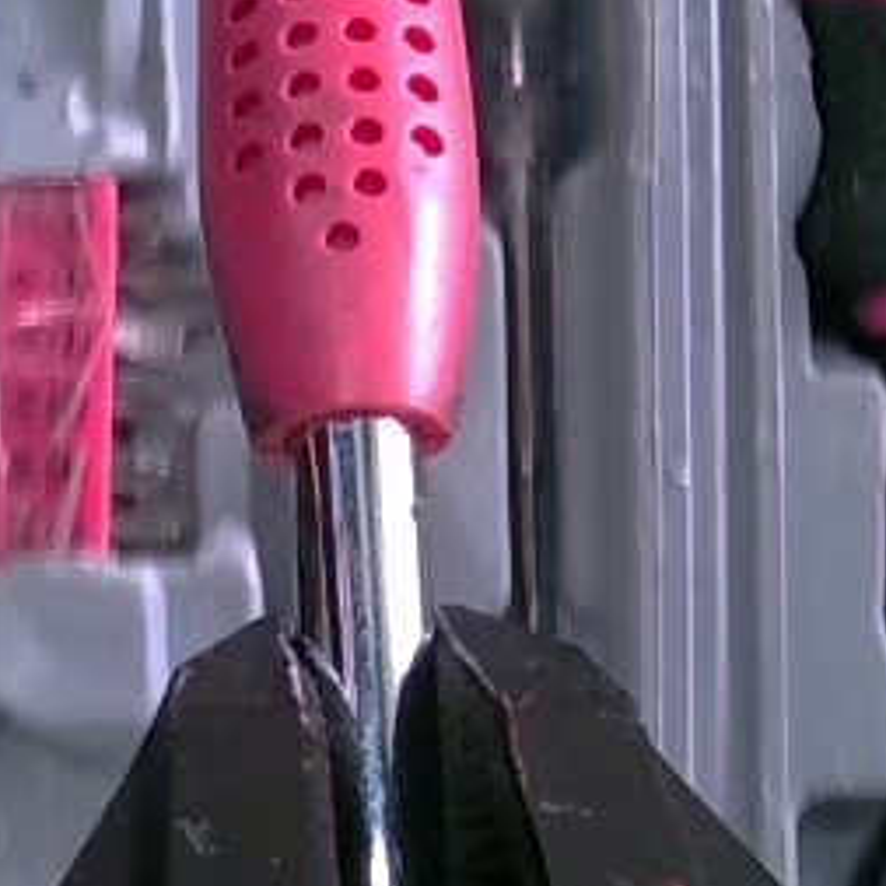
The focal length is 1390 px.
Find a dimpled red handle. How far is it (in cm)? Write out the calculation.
Location: (337, 113)
Endpoints: (205, 81), (468, 76)
Apparent size = sqrt((468 - 205)^2 + (81 - 76)^2) = 263 px
Actual size ≈ 2.0 cm
Depth = focal length * actual size / apparent size = 1390 * 2.0 / 263 = 10.6 cm
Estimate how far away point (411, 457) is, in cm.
9.9
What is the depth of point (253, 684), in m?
0.08
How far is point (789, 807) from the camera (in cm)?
16.9
